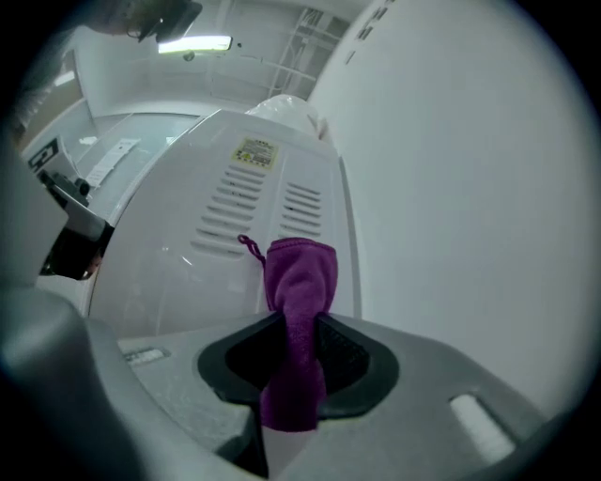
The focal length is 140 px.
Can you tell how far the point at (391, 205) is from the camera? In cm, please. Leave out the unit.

15.6

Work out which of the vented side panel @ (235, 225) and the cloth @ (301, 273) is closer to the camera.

cloth

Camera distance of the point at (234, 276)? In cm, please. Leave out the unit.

11.8

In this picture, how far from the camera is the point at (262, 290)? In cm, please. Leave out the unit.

12.2

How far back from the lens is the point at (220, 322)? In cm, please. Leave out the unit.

9.9

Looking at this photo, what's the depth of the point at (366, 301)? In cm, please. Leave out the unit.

15.3

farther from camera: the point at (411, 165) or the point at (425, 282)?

point at (411, 165)

